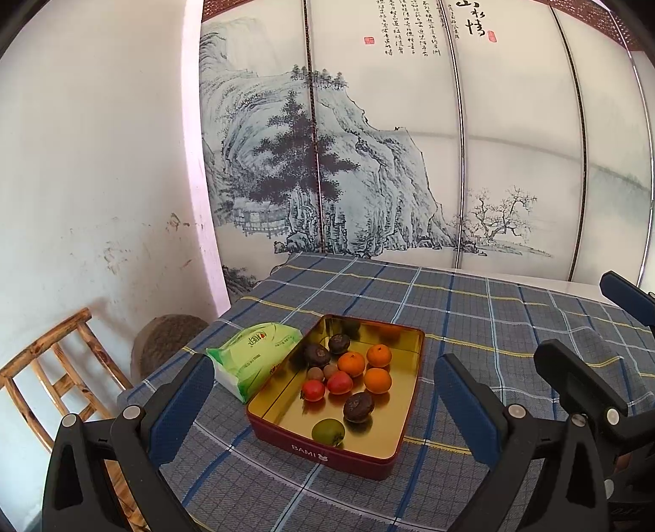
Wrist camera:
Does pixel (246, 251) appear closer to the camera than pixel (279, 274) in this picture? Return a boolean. False
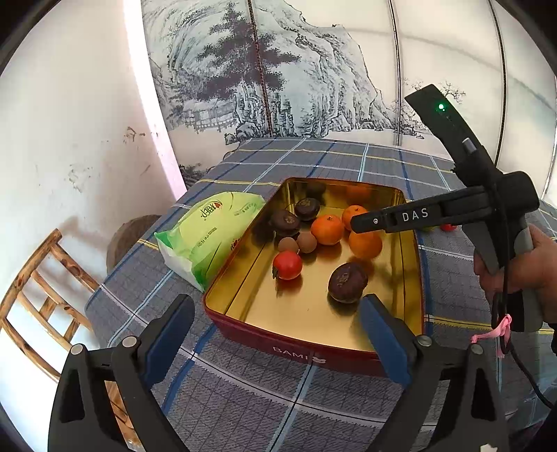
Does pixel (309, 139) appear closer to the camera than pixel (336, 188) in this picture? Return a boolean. False
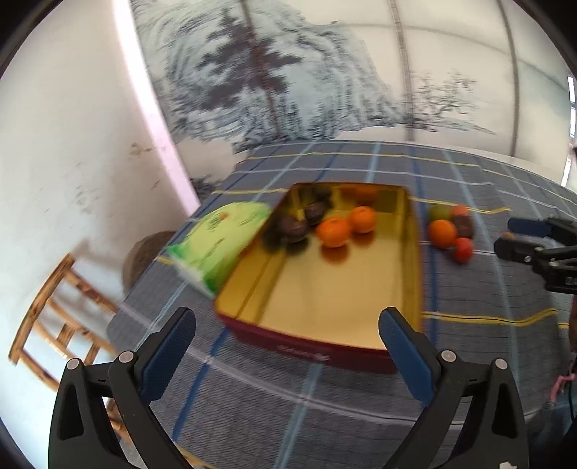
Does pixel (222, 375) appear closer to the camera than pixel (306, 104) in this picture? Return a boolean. True
